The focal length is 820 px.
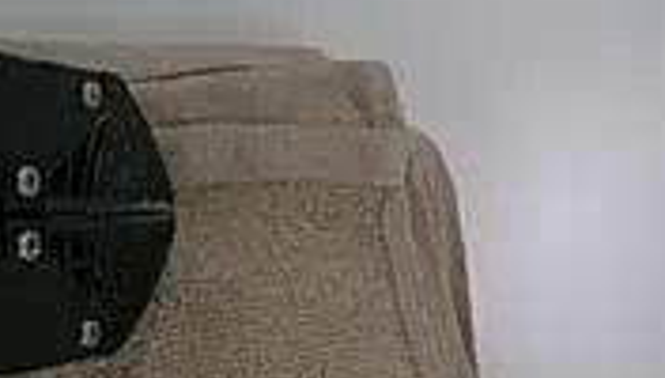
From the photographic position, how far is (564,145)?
31.9 cm

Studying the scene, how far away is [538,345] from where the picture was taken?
28.2 centimetres

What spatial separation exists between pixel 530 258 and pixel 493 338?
0.118ft

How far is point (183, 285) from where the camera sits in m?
0.221

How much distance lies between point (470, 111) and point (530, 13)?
6.2 centimetres

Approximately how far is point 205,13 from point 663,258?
0.676 feet

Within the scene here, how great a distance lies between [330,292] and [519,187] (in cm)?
9.7

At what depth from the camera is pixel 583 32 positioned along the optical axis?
346 mm

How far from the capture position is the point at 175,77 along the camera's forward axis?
23.5cm

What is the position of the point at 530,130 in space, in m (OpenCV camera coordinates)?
(0.077, -0.023, 0.312)

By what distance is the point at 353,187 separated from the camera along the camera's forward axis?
25.2 centimetres

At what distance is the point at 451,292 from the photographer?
0.264 m

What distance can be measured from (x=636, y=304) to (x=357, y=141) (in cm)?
14.1

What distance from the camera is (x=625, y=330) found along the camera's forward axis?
306 mm

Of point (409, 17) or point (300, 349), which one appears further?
point (409, 17)

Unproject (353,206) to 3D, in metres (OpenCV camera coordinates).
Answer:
(0.007, 0.005, 0.251)

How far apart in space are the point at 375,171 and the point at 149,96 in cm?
7.1

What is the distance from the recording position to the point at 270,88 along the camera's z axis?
0.805 feet

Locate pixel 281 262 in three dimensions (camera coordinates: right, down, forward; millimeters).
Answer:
(-14, 21, 236)
